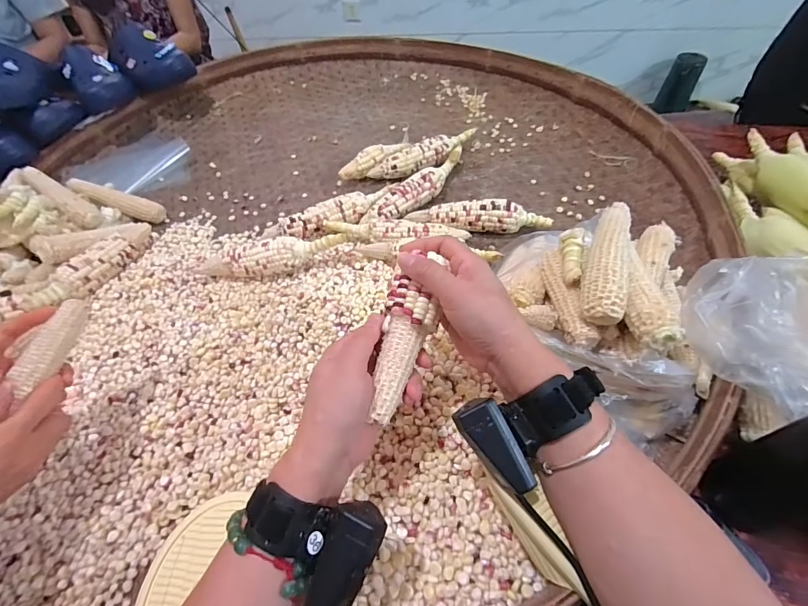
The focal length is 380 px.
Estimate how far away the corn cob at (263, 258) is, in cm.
56.0
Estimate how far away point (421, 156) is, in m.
0.695
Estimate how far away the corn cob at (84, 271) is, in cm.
59.4
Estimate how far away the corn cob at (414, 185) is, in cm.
65.1
